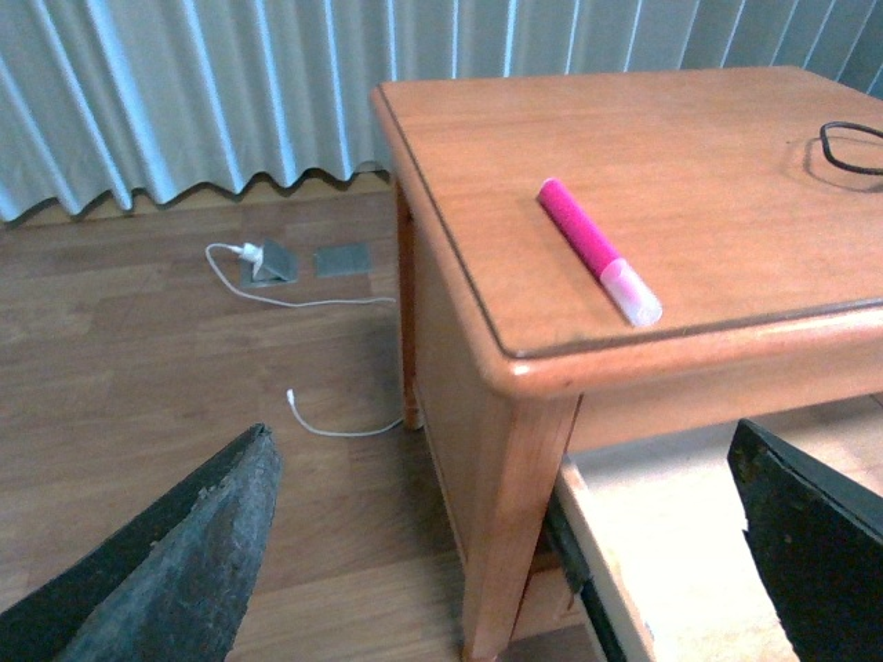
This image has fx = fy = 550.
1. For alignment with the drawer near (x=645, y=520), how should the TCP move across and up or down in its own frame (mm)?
Right: 146 mm, down: 258 mm.
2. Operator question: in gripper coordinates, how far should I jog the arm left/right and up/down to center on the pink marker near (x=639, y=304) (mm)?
Right: 87 mm, down: 49 mm.
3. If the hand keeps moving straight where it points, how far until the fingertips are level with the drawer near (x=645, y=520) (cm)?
21.3 cm.
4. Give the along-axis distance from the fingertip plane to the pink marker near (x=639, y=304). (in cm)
16.1 cm.
